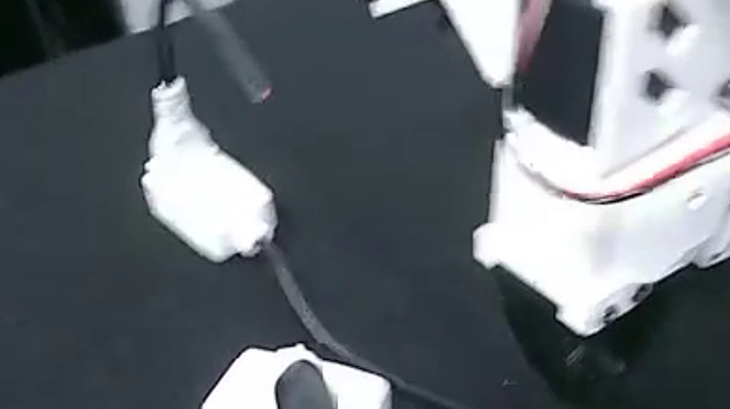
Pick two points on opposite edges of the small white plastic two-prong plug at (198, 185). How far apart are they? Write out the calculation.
Physical size ≈ 6.0 cm
Opposite edges: (154, 129), (251, 253)
Size in the image = √((251 − 154)² + (253 − 129)²) = 157 px
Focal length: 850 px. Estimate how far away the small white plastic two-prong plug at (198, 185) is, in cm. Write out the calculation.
Distance from the camera = focal length × physical size / size in the image = 850 × 6.0 / 157 = 32.5 cm
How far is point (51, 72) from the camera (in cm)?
42.7
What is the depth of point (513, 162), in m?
0.201
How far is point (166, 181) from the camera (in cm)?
32.5
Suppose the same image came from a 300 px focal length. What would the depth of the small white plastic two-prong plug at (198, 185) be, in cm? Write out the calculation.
Distance from the camera = focal length × physical size / size in the image = 300 × 6.0 / 157 = 11.5 cm
